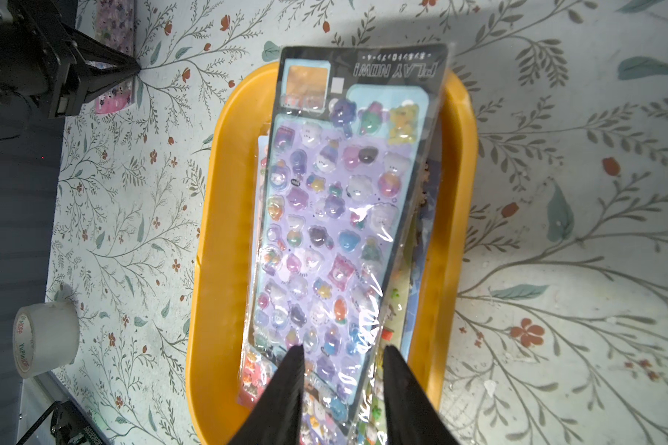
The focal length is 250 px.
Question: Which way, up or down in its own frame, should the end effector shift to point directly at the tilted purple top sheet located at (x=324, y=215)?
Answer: up

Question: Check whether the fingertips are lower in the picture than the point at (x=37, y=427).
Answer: no

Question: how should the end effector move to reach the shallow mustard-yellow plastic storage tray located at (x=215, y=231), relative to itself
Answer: left by 3.7 in / up by 0.0 in / forward by 3.6 in

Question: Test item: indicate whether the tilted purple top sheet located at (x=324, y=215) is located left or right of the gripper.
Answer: left

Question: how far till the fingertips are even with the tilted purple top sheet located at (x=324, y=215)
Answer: about 2.6 in

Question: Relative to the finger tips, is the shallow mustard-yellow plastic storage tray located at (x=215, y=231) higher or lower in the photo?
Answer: higher

